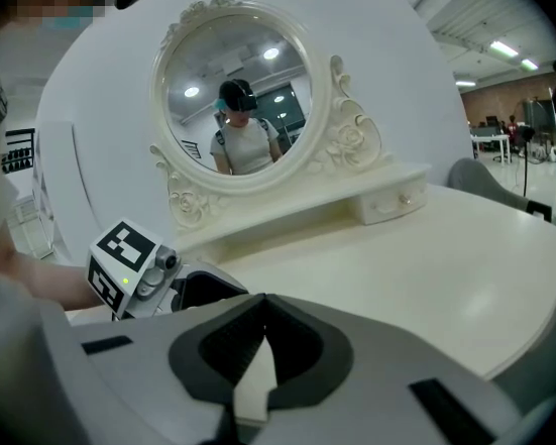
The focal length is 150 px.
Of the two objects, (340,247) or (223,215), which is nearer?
(340,247)

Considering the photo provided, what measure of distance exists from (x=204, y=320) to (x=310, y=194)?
0.360 meters

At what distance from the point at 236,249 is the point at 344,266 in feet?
1.032

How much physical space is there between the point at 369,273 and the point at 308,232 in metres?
0.201

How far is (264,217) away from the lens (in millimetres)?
320

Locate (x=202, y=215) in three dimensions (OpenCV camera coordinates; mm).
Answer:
(-236, -21, 442)

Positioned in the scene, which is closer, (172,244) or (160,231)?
(172,244)

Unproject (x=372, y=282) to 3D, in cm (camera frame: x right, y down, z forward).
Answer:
(12.6, 7.9, 17.9)

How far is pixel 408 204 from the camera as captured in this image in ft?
0.875

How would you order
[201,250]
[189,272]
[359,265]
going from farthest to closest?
[201,250] → [359,265] → [189,272]

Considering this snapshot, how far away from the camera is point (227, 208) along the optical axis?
0.435 metres

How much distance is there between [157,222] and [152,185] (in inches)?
6.10

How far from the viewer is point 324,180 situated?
38.3 cm

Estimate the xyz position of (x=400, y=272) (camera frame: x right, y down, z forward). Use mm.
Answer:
(163, 68, 170)

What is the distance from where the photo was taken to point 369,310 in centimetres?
14.5

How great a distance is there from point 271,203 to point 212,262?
9.03 inches

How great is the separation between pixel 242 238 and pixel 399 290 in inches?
15.36

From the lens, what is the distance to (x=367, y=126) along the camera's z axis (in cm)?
31.8

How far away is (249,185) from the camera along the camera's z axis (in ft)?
1.284

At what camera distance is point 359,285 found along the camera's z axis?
0.605 feet

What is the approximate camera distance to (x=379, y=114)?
30.9 centimetres

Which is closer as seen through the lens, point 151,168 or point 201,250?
point 201,250

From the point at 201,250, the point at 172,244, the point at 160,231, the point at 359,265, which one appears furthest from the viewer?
the point at 160,231
